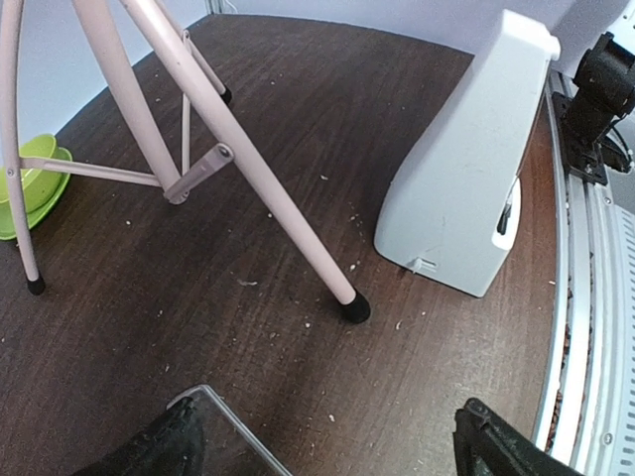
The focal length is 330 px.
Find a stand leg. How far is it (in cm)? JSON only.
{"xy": [149, 17], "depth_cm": 11.1}
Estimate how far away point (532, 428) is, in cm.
20.0
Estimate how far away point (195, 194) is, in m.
0.319
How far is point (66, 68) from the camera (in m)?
0.385
